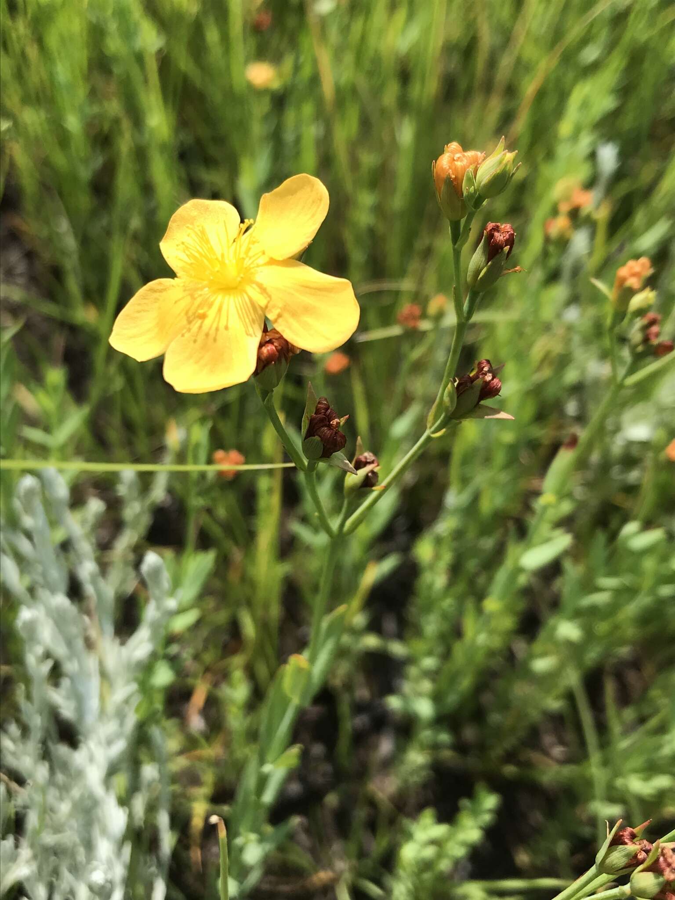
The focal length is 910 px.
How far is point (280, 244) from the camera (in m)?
0.110
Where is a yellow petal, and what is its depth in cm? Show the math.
Position in the image: (307, 304)
Edges: (256, 272), (353, 333)
Apparent size = sqrt((353 - 256)^2 + (333 - 272)^2) = 115 px
True size: about 1.3 cm
Distance from the camera = focal length * true size / apparent size = 910 * 1.3 / 115 = 10.3 cm
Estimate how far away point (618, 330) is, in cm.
12.1
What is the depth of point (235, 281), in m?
0.112
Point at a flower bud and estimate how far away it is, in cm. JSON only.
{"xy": [454, 178], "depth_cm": 9.5}
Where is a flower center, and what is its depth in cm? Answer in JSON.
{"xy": [221, 257], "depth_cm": 11.3}
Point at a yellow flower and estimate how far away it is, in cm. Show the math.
Position in the image: (236, 290)
Edges: (128, 354), (328, 207)
Apparent size = sqrt((328 - 128)^2 + (354 - 207)^2) = 248 px
True size: about 2.9 cm
Distance from the camera = focal length * true size / apparent size = 910 * 2.9 / 248 = 10.6 cm
